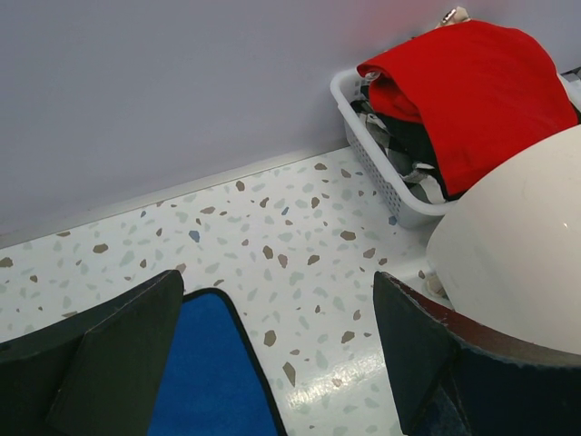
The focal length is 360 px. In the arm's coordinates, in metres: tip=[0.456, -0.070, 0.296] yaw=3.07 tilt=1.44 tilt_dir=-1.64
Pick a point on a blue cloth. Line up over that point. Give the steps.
Blue cloth: at (211, 394)
Going straight down, the gripper lands at: (283, 389)
Error right in the image ≈ -0.076 m
Error up in the image ≈ -0.006 m
Image right, in the arm's axes = (cos(yaw), sin(yaw)) = (cos(3.07), sin(3.07)) = (-0.997, 0.072)
Image up, in the arm's axes = (-sin(yaw), cos(yaw)) = (-0.072, -0.997)
Move = error right * image right + error up * image up = -0.076 * (-0.997, 0.072) + (-0.006) * (-0.072, -0.997) = (0.076, 0.001) m
Goal = tip + move = (0.456, -0.070) + (0.076, 0.001) = (0.532, -0.069) m
Length of the move = sqrt(0.076^2 + 0.001^2) = 0.076 m
Lined up before moving (within 0.02 m)? 0.076 >= 0.02, so no
